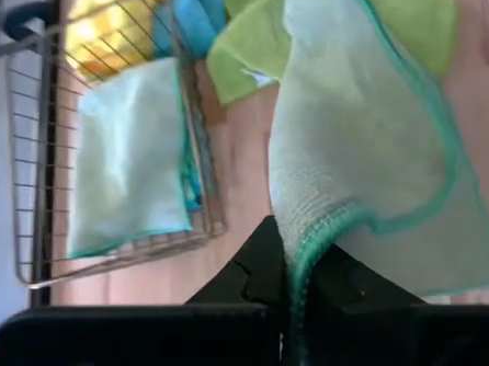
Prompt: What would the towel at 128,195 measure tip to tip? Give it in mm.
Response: 207

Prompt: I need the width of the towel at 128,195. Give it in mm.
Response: 138

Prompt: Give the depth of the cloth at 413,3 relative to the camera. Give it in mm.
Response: 377

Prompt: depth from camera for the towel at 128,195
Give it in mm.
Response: 417

